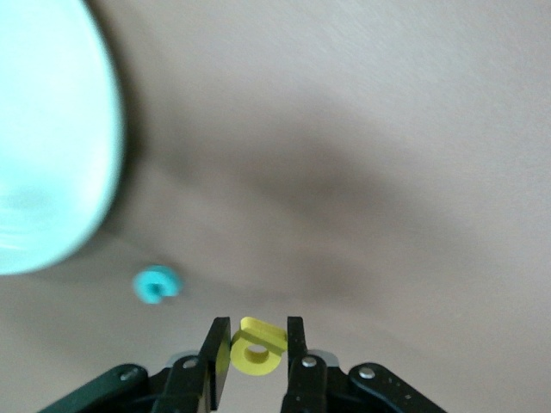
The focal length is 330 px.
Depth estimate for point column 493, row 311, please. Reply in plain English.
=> Point column 493, row 311 has a depth from the camera of 19.5 centimeters.
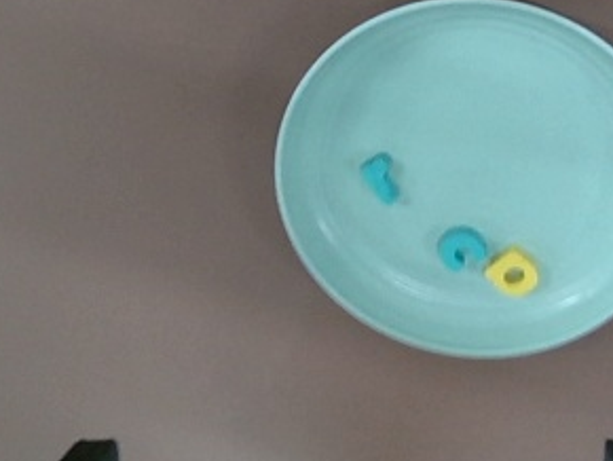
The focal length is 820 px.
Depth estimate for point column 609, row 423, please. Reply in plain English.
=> Point column 609, row 423 has a depth from the camera of 47.9 centimeters.
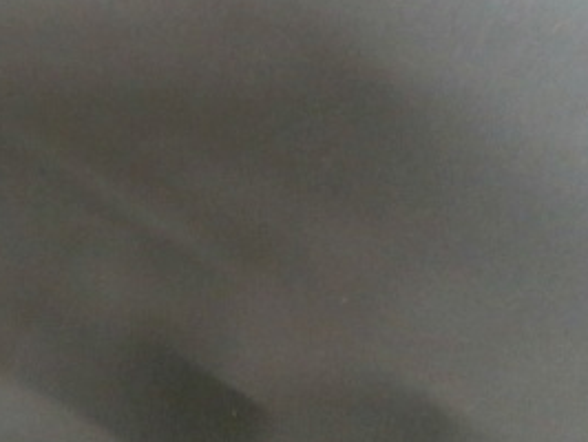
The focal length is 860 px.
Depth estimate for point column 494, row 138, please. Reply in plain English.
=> Point column 494, row 138 has a depth from the camera of 14.4 centimeters.
